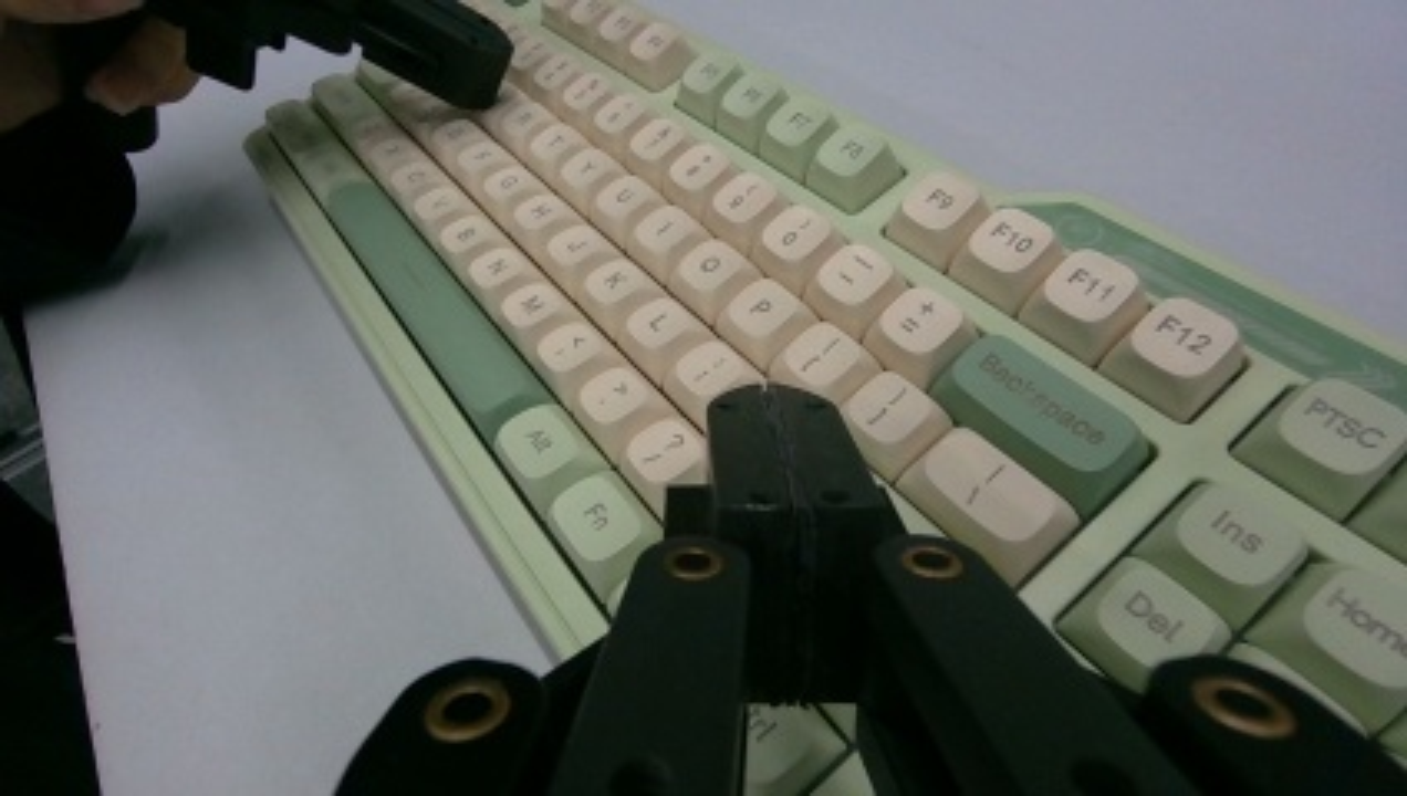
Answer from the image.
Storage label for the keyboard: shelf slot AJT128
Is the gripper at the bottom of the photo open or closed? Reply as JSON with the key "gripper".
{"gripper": "closed"}

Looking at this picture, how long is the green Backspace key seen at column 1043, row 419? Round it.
~4 cm

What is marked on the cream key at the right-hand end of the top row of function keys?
It is marked with F12 in dark lettering.

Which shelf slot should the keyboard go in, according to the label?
Shelf slot AJT128

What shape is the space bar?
The space bar is a long, narrow rectangle.

